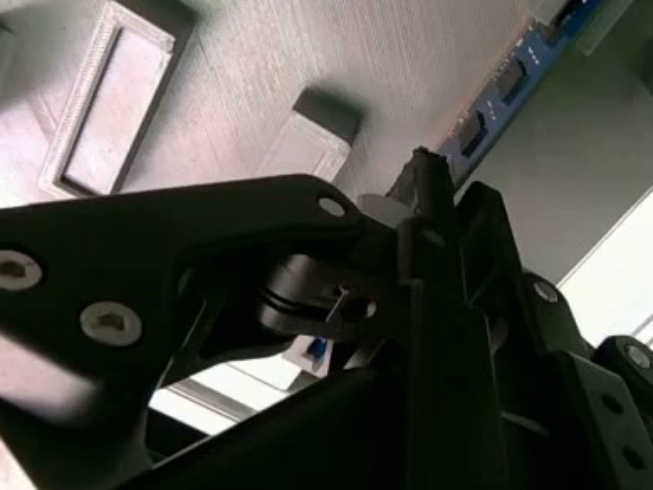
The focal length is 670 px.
- Which is nearer to the camera, would you say: the spot at pixel (32, 336) or the spot at pixel (121, 109)?
- The spot at pixel (32, 336).
- From where this photo was taken, how far away is the spot at pixel (103, 242)? No need to be exact. Don't use digits.
- Nine centimetres.
- quick q: the spot at pixel (571, 197) farther from cam than the spot at pixel (126, 363)?
- Yes.
- Checking: how far is the spot at pixel (255, 135) from my camera right now? No need to be exact. Don't use digits.
- Eighteen centimetres.
- Give me the range from the camera to the spot at pixel (44, 151). No need to be exact. Don't use digits.
- Nineteen centimetres.
- How much is the distance from the spot at pixel (103, 242) to the spot at pixel (121, 109)? No need to be exact. Don't use digits.
- Nine centimetres.
